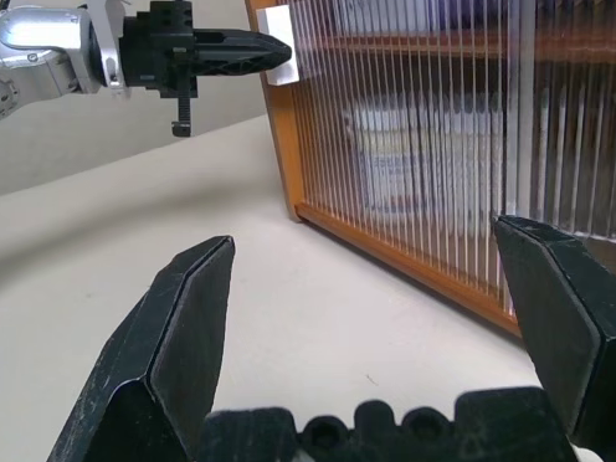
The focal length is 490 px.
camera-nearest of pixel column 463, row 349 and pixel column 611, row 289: pixel column 611, row 289
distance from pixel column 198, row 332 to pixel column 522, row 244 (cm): 6.2
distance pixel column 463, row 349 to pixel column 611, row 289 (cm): 20.5
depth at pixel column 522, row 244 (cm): 9.4
